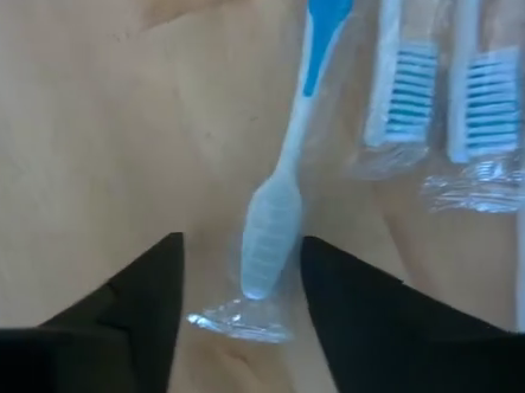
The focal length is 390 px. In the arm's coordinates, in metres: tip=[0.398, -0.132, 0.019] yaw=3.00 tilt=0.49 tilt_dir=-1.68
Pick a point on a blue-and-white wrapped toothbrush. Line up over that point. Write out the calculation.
Blue-and-white wrapped toothbrush: pixel (276, 223)
Spot straight below the gripper: (242, 249)
Offset right in the picture ≈ 0.011 m
Offset up in the picture ≈ 0.008 m
Picture right, in the arm's axes = (cos(yaw), sin(yaw)) = (cos(3.00), sin(3.00)) = (-0.990, 0.141)
Picture up, in the arm's axes = (-sin(yaw), cos(yaw)) = (-0.141, -0.990)
Move = offset right · picture right + offset up · picture up = 0.011 · (-0.990, 0.141) + 0.008 · (-0.141, -0.990) = (-0.012, -0.006) m
Target = tip + move = (0.398, -0.132) + (-0.012, -0.006) = (0.386, -0.138) m
Length of the move = √((-0.012)² + (-0.006)²) = 0.013 m
Already lined up (within 0.02 m)? 0.013 < 0.02, so yes
